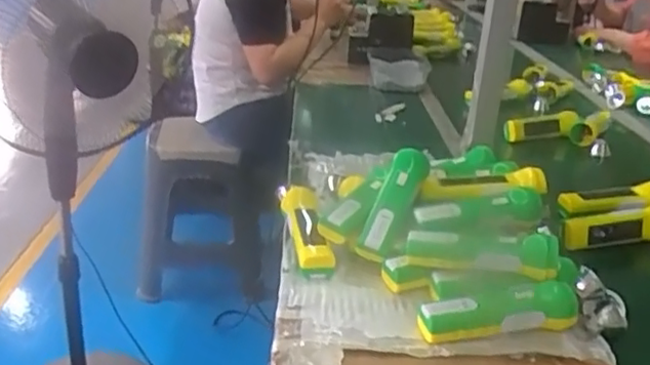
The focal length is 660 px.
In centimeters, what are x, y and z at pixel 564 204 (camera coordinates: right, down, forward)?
(36.9, 3.4, 101.1)

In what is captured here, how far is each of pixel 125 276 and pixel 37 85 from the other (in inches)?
37.50

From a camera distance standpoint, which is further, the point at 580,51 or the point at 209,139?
the point at 580,51

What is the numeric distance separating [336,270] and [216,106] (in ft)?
3.850

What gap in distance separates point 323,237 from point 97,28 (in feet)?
1.972

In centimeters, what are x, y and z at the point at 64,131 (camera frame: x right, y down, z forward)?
(-49.3, -9.6, 124.1)

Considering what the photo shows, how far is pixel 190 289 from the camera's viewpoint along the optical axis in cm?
204.9

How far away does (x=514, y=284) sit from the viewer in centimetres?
70.7

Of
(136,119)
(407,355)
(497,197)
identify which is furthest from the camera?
(136,119)

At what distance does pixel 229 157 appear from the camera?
1881 mm

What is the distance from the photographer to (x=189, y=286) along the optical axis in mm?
2056

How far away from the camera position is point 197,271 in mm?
2082

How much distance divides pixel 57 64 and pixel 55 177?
0.226 meters

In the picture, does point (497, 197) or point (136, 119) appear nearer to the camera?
point (497, 197)

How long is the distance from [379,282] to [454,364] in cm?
15.3

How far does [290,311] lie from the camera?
704mm

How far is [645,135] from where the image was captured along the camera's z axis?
143.6 centimetres

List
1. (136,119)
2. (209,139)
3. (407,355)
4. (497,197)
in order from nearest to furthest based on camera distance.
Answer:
(407,355), (497,197), (209,139), (136,119)

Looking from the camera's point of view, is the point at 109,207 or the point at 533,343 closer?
the point at 533,343

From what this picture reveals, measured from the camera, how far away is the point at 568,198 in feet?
3.302

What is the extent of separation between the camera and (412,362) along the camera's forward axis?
64.2 cm

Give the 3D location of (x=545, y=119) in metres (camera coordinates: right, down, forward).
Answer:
(0.464, -0.132, 1.378)

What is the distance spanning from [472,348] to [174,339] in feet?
4.819
